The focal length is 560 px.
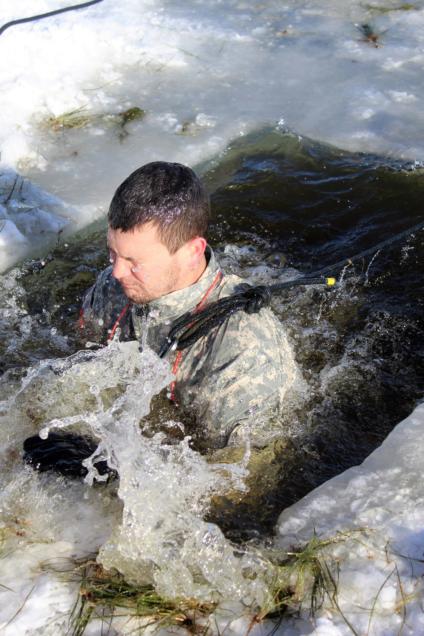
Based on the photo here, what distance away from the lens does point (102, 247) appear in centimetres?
417

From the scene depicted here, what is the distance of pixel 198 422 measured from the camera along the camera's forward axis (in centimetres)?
270

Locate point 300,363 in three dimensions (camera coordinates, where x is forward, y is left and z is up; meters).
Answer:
(3.42, -0.54, -0.28)

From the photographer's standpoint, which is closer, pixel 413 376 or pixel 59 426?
pixel 59 426

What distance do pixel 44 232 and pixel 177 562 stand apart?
280cm

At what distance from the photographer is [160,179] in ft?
8.31

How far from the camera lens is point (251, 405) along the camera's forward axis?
250 cm

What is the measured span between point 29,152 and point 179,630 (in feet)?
13.3

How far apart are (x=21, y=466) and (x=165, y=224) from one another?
1278mm

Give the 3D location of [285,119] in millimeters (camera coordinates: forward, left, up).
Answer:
(5246, -687, 1863)

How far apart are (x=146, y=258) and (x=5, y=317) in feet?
5.07

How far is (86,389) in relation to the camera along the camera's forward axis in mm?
3025

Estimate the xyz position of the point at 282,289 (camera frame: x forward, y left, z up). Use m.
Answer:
(3.89, -0.49, 0.20)

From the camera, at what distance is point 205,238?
2713 millimetres

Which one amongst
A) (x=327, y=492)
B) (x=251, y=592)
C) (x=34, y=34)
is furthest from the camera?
(x=34, y=34)

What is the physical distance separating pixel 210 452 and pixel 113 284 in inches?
45.9

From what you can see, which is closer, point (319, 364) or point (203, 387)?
point (203, 387)

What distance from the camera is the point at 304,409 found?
10.2ft

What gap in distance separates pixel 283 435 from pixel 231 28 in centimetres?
541

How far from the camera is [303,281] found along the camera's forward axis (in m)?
2.86

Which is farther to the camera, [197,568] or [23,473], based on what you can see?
[23,473]

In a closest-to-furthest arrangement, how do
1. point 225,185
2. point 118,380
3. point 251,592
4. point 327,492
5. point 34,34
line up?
point 251,592
point 327,492
point 118,380
point 225,185
point 34,34

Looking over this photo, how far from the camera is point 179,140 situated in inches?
197
